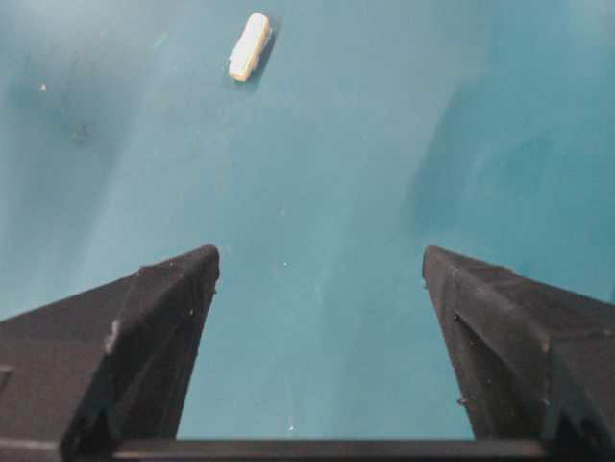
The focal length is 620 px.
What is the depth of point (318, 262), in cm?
24.6
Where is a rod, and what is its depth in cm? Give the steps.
Position in the image: (250, 45)
Edge pixels: (237, 41), (262, 54)
Span in the image = sqrt((262 - 237)^2 + (54 - 41)^2) = 28 px
Physical span: about 1.1 cm
Distance from the camera = focal length * physical span / span in the image = 620 * 1.1 / 28 = 24.4 cm
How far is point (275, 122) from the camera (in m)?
0.251
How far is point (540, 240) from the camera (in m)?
0.252
